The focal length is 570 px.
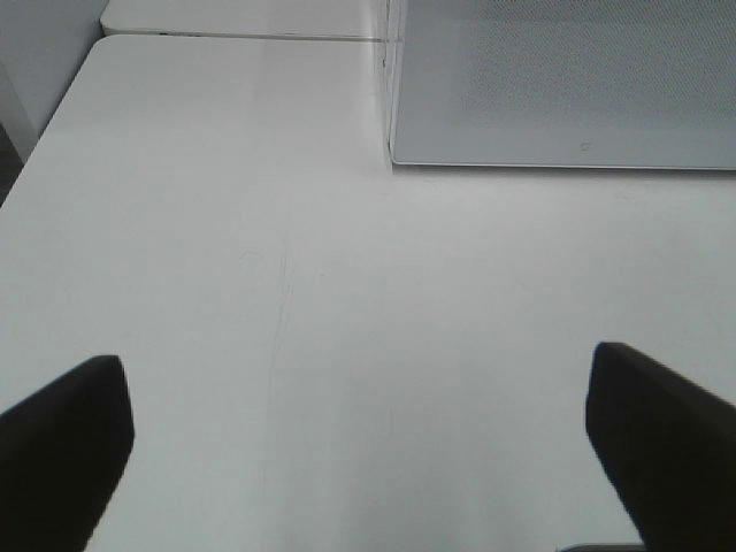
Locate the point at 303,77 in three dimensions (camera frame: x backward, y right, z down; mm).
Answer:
(-654, -72, -199)

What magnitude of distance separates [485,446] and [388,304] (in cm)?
13.0

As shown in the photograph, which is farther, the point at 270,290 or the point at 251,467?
the point at 270,290

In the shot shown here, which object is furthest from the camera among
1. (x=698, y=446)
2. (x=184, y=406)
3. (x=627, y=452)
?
(x=184, y=406)

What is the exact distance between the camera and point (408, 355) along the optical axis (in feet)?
1.38

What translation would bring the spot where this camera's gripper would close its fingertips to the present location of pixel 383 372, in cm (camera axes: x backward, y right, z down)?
(-29.1, 1.3, 5.6)

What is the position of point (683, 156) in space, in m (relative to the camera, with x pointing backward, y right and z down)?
(-0.536, 0.297, -0.088)

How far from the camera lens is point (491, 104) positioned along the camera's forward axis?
19.35 inches

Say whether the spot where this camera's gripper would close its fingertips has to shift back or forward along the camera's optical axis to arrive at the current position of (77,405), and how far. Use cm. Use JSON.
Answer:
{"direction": "back", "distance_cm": 2.1}

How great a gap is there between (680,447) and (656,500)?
0.01 m

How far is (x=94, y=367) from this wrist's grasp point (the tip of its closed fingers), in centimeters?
5.4

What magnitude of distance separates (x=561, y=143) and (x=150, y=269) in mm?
379

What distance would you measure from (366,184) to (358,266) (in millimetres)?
100

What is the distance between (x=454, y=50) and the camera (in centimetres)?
45.2

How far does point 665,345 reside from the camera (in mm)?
431

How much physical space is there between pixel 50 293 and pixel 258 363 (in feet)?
0.59

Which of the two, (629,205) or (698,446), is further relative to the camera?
(629,205)

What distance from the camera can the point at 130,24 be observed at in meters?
0.72

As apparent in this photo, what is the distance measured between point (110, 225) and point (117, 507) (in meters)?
0.24

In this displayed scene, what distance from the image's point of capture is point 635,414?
104 millimetres

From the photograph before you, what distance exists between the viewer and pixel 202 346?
16.62 inches

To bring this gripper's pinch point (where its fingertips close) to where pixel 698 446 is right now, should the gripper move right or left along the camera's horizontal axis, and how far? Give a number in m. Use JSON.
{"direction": "right", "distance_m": 0.051}

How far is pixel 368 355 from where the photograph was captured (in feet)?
1.38

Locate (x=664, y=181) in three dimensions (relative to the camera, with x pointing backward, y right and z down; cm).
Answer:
(-54.8, 28.5, -6.7)

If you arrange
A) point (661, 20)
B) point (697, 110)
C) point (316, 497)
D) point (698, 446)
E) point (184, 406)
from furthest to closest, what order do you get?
1. point (697, 110)
2. point (661, 20)
3. point (184, 406)
4. point (316, 497)
5. point (698, 446)

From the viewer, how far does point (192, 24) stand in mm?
721

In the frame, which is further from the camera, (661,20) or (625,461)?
(661,20)
